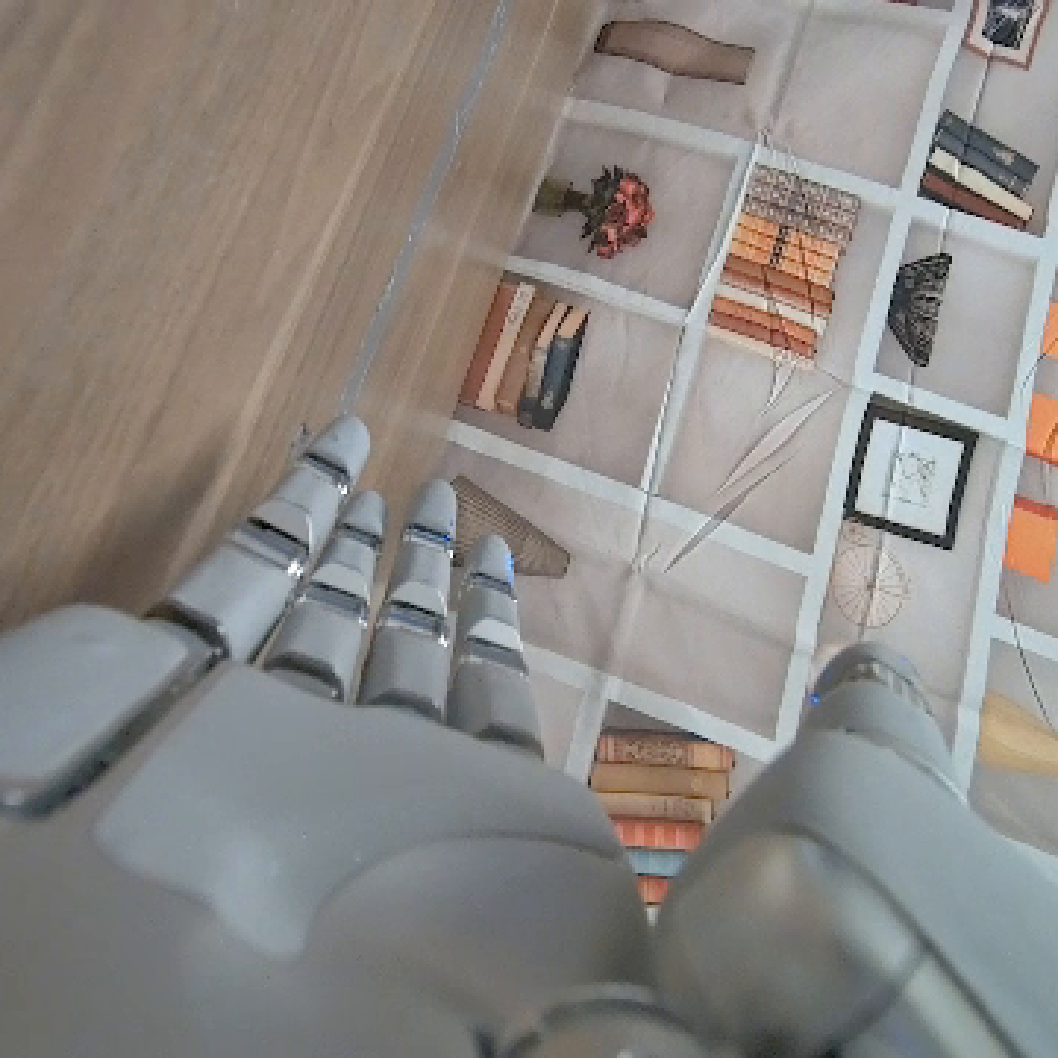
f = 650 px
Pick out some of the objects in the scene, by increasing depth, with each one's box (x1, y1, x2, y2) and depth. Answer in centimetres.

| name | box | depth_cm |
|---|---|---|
| white strip | [526, 647, 782, 764] | 53.5 |
| white strip | [952, 444, 1026, 791] | 54.9 |
| white strip | [649, 497, 814, 576] | 56.8 |
| white strip | [447, 420, 647, 511] | 58.0 |
| white strip | [505, 256, 688, 326] | 61.5 |
| white strip | [911, 200, 1043, 262] | 62.5 |
| white strip | [564, 97, 752, 159] | 65.7 |

